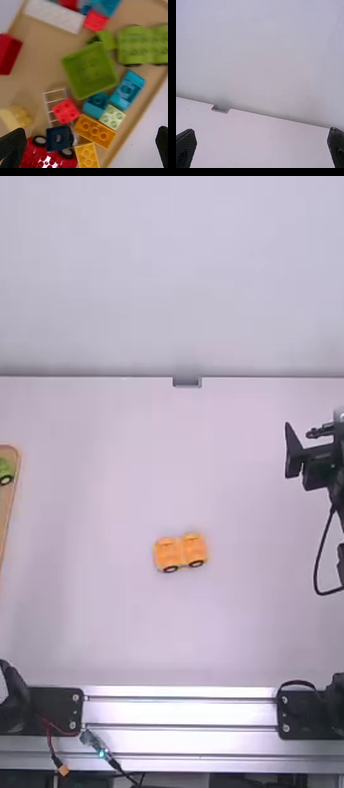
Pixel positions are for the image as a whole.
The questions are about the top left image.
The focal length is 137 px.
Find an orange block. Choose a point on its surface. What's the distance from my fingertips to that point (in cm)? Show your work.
Where the fingertips would meet: pixel (91, 134), depth: about 9.5 cm
Orange block: pixel (95, 131), depth: about 22.0 cm
Ahead = object depth - fingertip depth = 22.0 - 9.5 = 12.5 cm
Right of the fingertips: about 0.6 cm
Down from the fingertips: about 3.9 cm
Total distance = sqrt(ahead^2 + right^2 + down^2) = sqrt(12.5^2 + 0.6^2 + 3.9^2) = 13.1 cm
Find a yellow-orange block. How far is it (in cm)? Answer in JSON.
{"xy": [86, 156], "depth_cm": 22.3}
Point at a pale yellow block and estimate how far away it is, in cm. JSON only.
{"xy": [13, 118], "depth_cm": 21.5}
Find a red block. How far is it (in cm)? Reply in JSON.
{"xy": [4, 54], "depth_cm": 21.0}
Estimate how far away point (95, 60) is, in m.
0.206
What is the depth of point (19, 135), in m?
0.087
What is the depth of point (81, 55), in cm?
19.9
